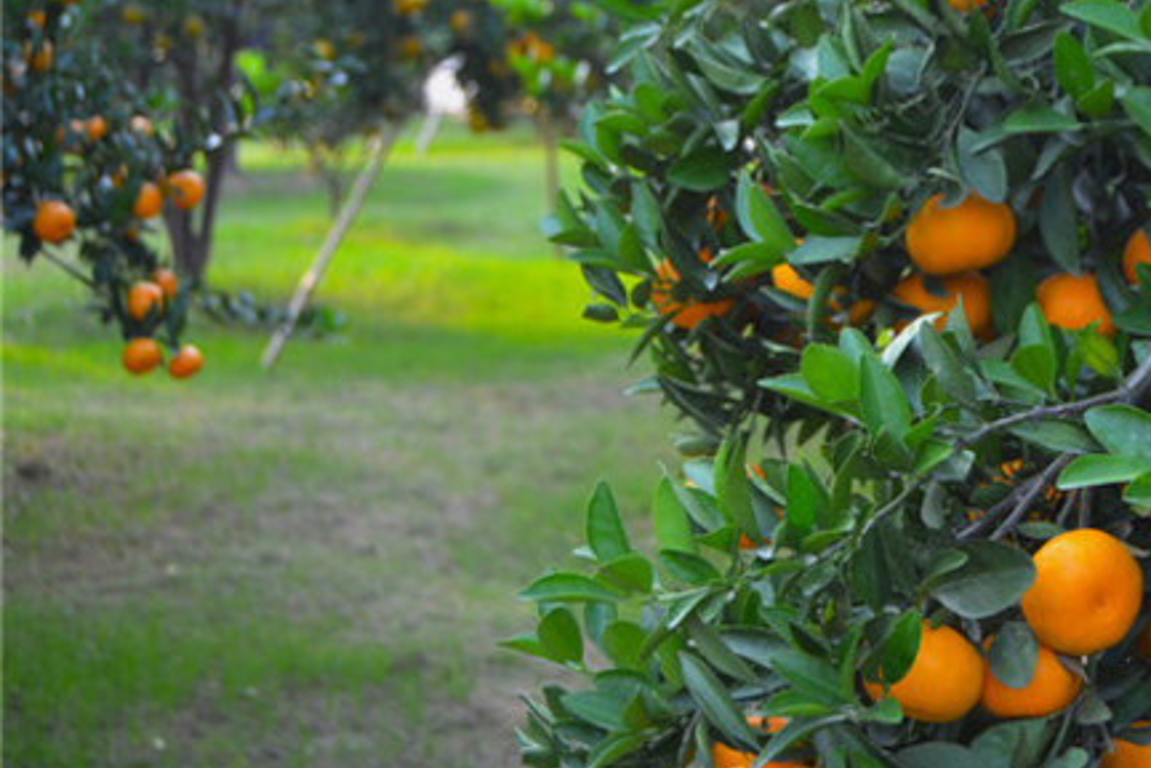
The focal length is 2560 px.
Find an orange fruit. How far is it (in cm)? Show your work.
Pixel: (1083, 593)
Endpoints: (1056, 649), (1109, 537)
Apparent span = sqrt((1109 - 1056)^2 + (649 - 537)^2) = 124 px
True span ≈ 6.5 cm
Distance from the camera = focal length * true span / apparent span = 2560 * 6.5 / 124 = 134.2 cm
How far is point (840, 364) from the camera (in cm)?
135.4
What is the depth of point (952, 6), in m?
1.568
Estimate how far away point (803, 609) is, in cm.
135.1
